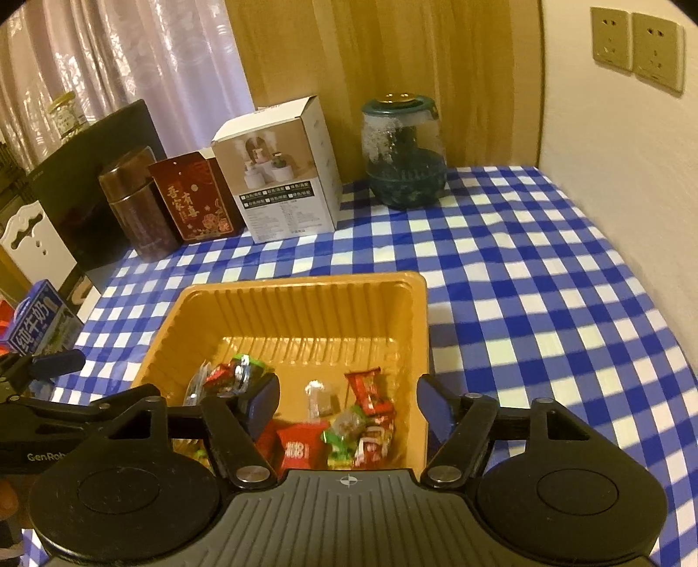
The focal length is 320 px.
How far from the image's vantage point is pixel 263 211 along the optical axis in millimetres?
455

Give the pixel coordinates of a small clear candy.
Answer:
(318, 397)

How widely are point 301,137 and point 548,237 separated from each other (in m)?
0.357

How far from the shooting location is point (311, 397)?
28.5 centimetres

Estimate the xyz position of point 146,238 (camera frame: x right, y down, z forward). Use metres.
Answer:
(-0.357, -0.112, 0.490)

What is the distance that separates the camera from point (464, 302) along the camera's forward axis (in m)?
0.343

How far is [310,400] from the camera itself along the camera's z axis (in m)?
0.285

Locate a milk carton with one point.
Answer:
[39,323]

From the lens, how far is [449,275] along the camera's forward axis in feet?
1.225

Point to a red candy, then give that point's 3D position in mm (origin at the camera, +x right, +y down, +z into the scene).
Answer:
[367,389], at (17, 75, 274)

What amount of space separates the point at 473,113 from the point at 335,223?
31.6cm

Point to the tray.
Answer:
[306,283]

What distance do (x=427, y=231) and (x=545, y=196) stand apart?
0.234 meters

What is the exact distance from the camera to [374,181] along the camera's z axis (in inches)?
18.21

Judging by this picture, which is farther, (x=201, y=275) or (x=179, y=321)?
(x=201, y=275)

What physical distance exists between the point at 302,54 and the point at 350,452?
1.748 ft

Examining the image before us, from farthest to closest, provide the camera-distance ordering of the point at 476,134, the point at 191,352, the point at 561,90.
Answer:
the point at 476,134
the point at 561,90
the point at 191,352

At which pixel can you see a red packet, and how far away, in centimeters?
(301, 449), 23.6 centimeters

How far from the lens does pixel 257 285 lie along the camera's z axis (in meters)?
0.328

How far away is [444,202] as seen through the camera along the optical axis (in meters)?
0.481

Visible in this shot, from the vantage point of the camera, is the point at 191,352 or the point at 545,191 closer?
the point at 191,352

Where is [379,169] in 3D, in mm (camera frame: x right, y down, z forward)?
(43, -188, 438)
